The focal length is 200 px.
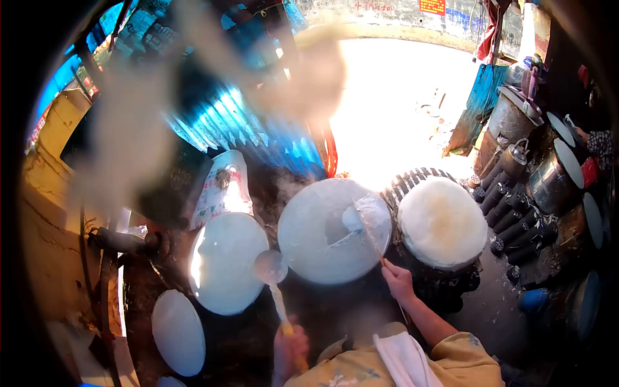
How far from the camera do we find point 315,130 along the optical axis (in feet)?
3.498

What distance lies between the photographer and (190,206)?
0.862m

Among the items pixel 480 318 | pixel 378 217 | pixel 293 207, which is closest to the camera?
pixel 378 217

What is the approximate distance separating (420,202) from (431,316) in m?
0.430

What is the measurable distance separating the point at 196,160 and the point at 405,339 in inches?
46.43

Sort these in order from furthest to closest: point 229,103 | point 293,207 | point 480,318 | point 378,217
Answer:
point 480,318
point 229,103
point 293,207
point 378,217

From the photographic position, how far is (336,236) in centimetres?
59.6

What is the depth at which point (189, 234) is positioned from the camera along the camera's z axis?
805 millimetres

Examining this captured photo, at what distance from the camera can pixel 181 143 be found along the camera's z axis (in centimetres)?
82.2

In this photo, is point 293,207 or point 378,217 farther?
point 293,207

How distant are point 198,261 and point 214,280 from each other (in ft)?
0.379

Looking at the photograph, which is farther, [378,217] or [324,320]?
[324,320]

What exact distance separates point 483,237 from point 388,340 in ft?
1.751

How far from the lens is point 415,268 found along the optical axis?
0.636 m

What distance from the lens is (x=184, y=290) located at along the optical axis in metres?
0.725

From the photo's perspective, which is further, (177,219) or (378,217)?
(177,219)

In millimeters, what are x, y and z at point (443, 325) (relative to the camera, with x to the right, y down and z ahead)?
(266, 264, 319)

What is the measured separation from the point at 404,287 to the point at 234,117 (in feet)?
3.348

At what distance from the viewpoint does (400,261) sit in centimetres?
66.2

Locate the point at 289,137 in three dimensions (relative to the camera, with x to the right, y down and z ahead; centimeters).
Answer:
(-19.4, -39.0, 107.6)

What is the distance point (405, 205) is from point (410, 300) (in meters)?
0.382

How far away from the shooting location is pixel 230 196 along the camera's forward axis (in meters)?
0.903

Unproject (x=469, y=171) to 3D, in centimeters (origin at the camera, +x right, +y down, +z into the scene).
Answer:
(122.9, -28.8, 131.6)
